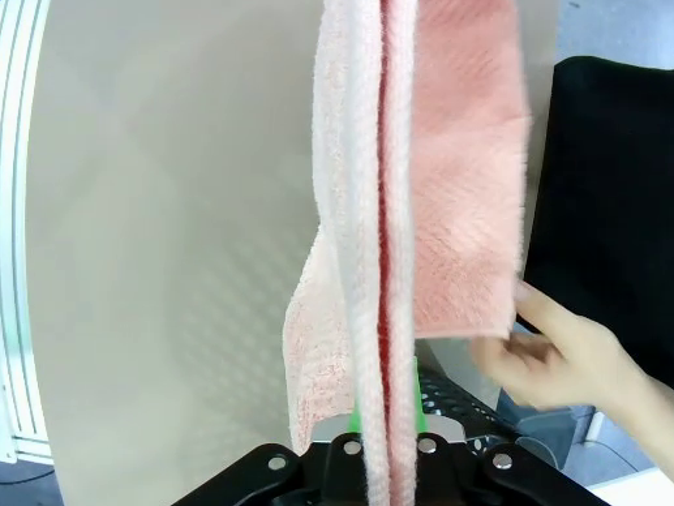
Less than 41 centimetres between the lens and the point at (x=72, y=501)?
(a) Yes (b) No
b
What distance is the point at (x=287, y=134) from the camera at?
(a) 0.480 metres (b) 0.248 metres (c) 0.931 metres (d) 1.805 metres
a
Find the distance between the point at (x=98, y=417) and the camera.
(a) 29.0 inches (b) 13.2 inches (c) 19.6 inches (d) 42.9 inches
c
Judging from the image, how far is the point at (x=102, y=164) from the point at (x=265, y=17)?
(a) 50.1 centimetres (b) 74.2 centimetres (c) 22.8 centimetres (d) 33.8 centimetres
c
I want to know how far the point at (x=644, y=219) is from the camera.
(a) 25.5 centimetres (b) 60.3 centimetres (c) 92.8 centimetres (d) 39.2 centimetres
d
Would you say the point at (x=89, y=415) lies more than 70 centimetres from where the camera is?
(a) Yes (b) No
b
